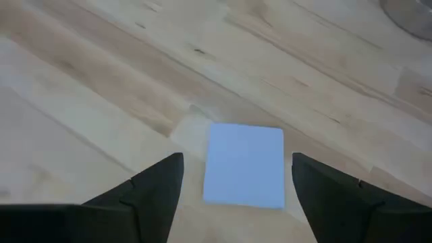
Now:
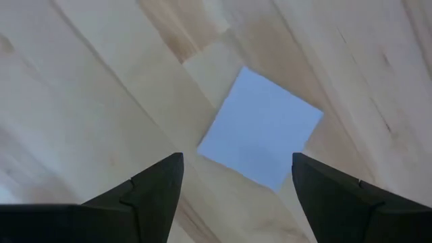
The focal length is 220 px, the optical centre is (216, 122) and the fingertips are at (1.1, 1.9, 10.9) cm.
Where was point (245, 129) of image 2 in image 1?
[233, 165]
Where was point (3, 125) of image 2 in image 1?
out of view
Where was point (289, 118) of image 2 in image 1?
[261, 143]
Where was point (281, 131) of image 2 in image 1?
[261, 156]
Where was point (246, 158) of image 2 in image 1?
[245, 188]
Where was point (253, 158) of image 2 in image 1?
[251, 187]
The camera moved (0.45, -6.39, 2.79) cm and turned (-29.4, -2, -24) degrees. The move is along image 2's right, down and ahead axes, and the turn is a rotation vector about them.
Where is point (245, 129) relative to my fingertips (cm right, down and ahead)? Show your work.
Same point in image 1: (233, 165)
Lens distortion: small
With the camera's turn undone = (233, 165) rotated by (29.4, 2, 24) degrees = (246, 58)
Parallax in y = 58 - 129 = -71 px
Pixels from centre = 58 - 122 = -64 px
Depth = (focal length × move down - pixels from centre × move ahead) / parallax = (220 × (-6.39) - (-64) × 2.79) / (-71) = (-1405.8 - (-178.56)) / (-71) = -1227.24 / (-71) = 17.3 cm
Right of the camera = (x - centre x) × depth / focal length = (245 - 216) × 17.3 / 220 = 2.3 cm
Down from the camera = (y - centre y) × depth / focal length = (129 - 122) × 17.3 / 220 = 0.6 cm
From the fingertips = (right, down, depth) - fingertips = (2.3, 0.6, 17.3) - (1.1, 1.9, 10.9) = (1.2, -1.3, 6.4) cm
Would the fingertips close on that exact spot? no
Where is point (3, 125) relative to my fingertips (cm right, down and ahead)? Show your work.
Same point in image 1: out of view, so can't triangulate
Estimated depth ≈ 16.4 cm
Right of the camera ≈ -16.2 cm
Down from the camera ≈ 0.2 cm
From the fingertips = (right, down, depth) - fingertips = (-16.2, 0.2, 16.4) - (1.1, 1.9, 10.9) = (-17.3, -1.7, 5.5) cm
Would the fingertips close on that exact spot? no
